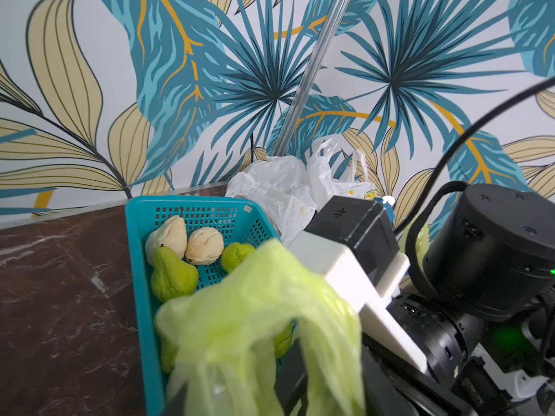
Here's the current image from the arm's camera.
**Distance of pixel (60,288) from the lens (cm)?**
36.3 cm

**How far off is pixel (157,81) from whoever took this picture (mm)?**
478 mm

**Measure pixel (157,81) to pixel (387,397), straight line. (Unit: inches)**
22.5 in

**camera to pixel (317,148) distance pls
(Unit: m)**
0.856 m

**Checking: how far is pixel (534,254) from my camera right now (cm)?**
11.1 cm

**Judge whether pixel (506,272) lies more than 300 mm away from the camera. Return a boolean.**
false

